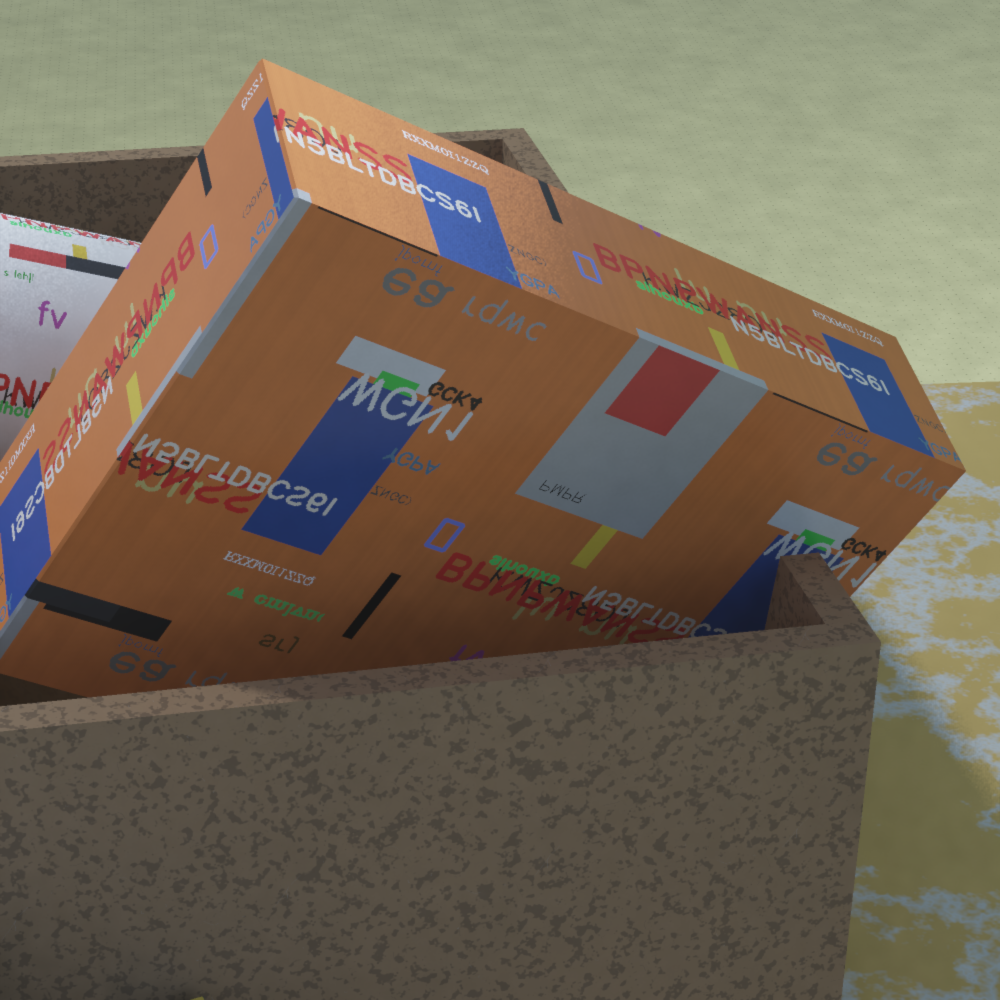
What depth does the camera see the box at (x=431, y=425) at?

roughly 60.7 centimeters

distance from camera to the spot at pixel (x=283, y=540)?

roughly 62.3 centimeters

Is the spot at pixel (x=695, y=216) further away from the camera than the spot at pixel (x=794, y=940)?

yes

Between the spot at pixel (x=870, y=848) and the spot at pixel (x=228, y=150), which is further from where the shot was taken?

the spot at pixel (x=870, y=848)

Find the distance between the spot at pixel (x=359, y=810) and the camera.

roughly 61.6 centimeters

The spot at pixel (x=265, y=147) is how far from the camera?

roughly 57.4 centimeters

